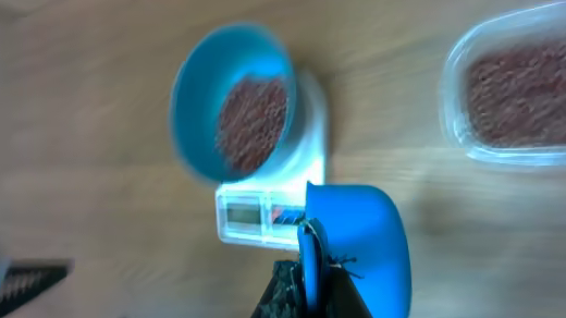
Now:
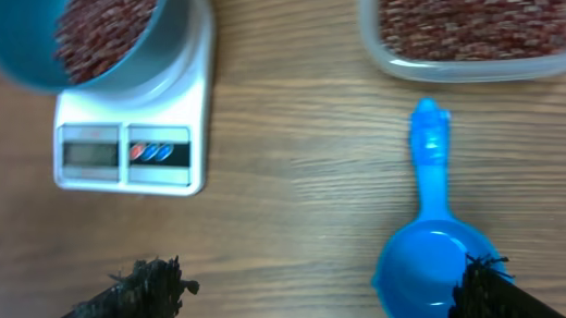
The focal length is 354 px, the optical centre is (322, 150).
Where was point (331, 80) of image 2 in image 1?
[429, 148]
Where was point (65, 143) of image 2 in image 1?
[228, 207]
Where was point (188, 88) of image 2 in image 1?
[311, 162]
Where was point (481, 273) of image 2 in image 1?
on the gripper
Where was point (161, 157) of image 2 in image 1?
[293, 218]
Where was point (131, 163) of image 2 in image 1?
[271, 223]
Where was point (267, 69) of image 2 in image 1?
[372, 141]
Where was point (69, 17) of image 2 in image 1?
[223, 117]
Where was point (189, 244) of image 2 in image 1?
hidden
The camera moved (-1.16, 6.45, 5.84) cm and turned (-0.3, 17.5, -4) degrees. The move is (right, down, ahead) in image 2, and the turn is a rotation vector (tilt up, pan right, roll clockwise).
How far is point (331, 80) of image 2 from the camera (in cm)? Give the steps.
Same point in image 1: (429, 148)
Lens distortion: small
With the camera's turn undone = (429, 148) rotated by (0.3, -17.5, 4) degrees = (318, 150)
Shift in y = 150 − 80 = 70 px
Pixels from centre = 150 − 150 = 0 px
Depth = (focal length × move down − pixels from centre × move ahead) / shift = (354 × 6.45 − 0 × 5.84) / 70 = (2283.3 − 0) / 70 = 2283.3 / 70 = 32.6 cm
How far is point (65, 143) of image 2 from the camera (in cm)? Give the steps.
Same point in image 1: (228, 207)
Lens distortion: small
With the camera's turn undone = (228, 207) rotated by (0.3, -17.5, 4) degrees = (93, 201)
Shift in y = 201 − 143 = 58 px
Pixels from centre = 201 − 150 = 51 px
Depth = (focal length × move down − pixels from centre × move ahead) / shift = (354 × 6.45 − 51 × 5.84) / 58 = (2283.3 − 297.84) / 58 = 1985.46 / 58 = 34.2 cm
